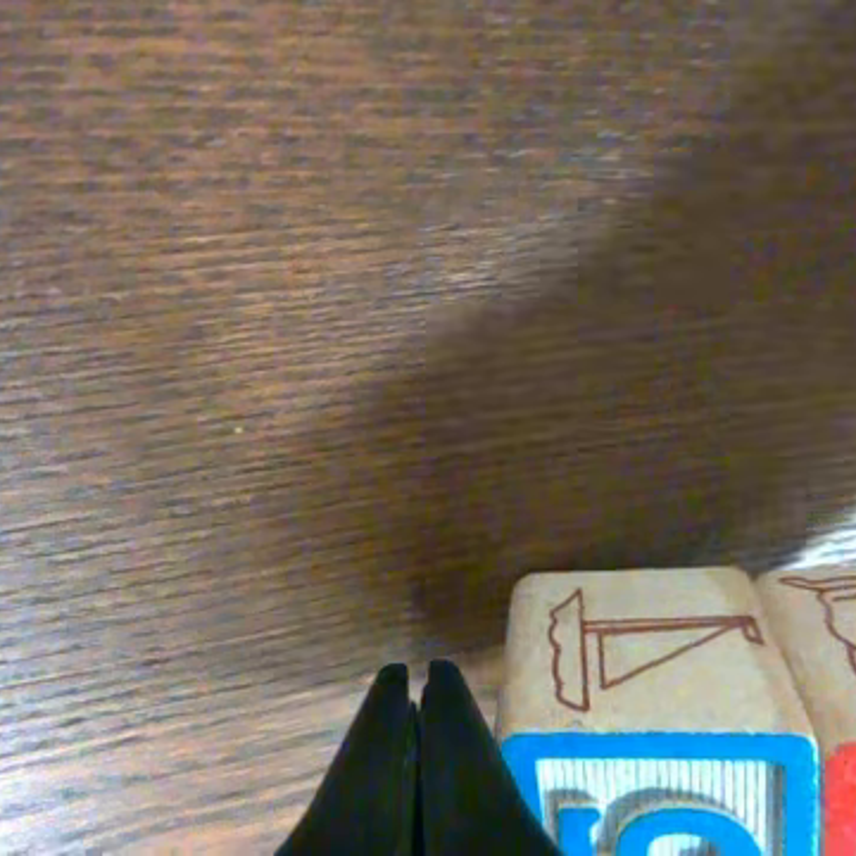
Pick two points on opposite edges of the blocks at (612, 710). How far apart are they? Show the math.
Real span ≈ 3.0 cm
Edges: (500, 710), (804, 710)
Span in pixels = 804 - 500 = 304 px
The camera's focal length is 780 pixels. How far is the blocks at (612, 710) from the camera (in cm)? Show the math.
Distance from the camera = focal length × real span / span in pixels = 780 × 3.0 / 304 = 7.7 cm
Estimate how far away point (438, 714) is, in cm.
7.7
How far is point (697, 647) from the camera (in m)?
0.084
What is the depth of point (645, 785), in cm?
7.4
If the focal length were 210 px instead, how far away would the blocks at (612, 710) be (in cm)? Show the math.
Distance from the camera = focal length × real span / span in pixels = 210 × 3.0 / 304 = 2.1 cm
